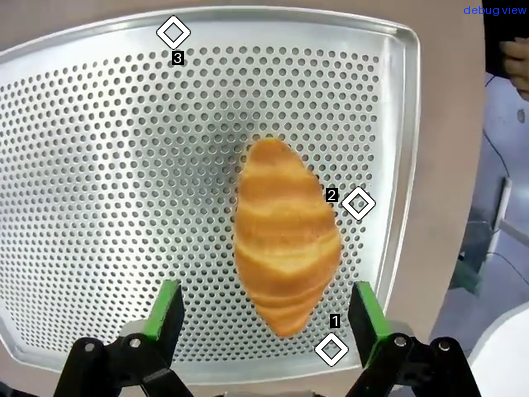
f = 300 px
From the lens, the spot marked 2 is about 8.3 inches away.
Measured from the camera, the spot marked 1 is 10.3 inches away.
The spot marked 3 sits 6.2 inches from the camera.
